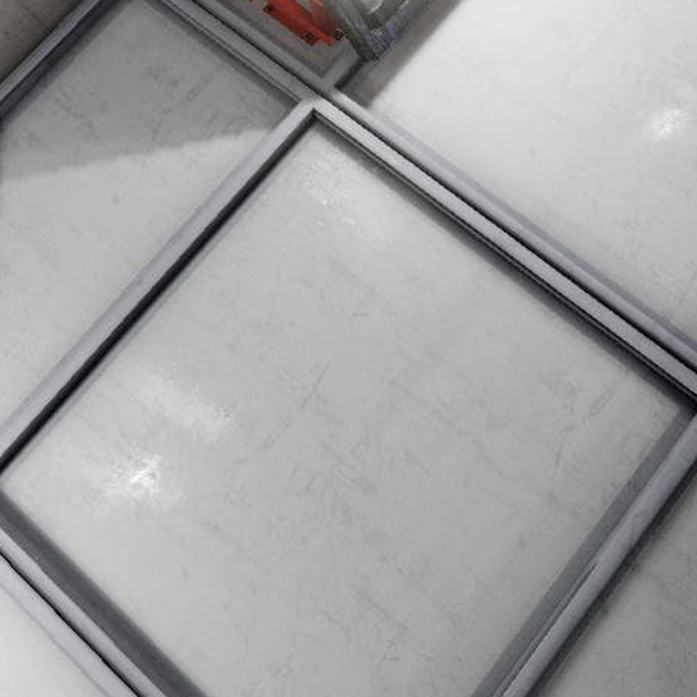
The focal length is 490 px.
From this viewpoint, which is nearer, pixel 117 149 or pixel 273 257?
pixel 273 257

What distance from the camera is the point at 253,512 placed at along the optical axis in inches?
70.9

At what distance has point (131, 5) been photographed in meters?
2.11

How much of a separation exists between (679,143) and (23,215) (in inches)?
102

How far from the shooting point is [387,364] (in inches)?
70.4

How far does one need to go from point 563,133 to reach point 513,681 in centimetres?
194

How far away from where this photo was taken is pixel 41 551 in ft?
6.21

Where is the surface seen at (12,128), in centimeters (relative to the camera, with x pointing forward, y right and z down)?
(211, -137, -92)

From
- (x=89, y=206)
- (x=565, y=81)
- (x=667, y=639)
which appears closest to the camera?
(x=667, y=639)

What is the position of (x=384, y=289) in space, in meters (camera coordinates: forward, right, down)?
(1.82, 0.14, -0.23)

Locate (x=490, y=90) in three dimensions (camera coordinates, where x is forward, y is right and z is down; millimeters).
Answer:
(1842, 576, -1035)

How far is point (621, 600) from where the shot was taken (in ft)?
5.22

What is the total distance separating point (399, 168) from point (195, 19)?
107 cm

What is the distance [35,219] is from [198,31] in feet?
3.35

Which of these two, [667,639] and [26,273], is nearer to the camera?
[667,639]

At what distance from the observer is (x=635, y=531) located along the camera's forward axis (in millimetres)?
1555

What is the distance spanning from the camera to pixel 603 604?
160cm

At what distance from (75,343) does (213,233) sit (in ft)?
2.18

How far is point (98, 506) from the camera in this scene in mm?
1883

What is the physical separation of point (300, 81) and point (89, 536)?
187 centimetres

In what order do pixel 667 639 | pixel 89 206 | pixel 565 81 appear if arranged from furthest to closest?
pixel 89 206 → pixel 565 81 → pixel 667 639

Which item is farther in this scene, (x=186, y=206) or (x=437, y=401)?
(x=186, y=206)

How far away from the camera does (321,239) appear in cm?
187
